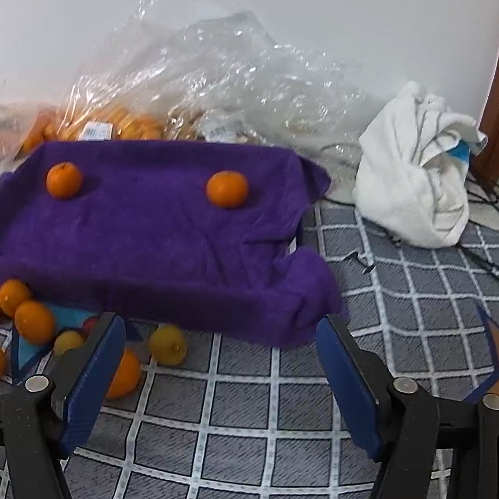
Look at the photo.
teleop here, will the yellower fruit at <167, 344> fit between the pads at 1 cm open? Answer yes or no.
no
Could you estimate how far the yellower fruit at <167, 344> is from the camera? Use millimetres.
It's about 207 mm away.
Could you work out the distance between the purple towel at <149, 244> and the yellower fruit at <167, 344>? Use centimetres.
The distance is about 11.4 cm.
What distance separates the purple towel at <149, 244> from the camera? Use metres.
The camera is 0.297 m from the purple towel at <149, 244>.
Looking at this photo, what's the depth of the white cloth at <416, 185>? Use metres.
About 0.264 m from the camera.
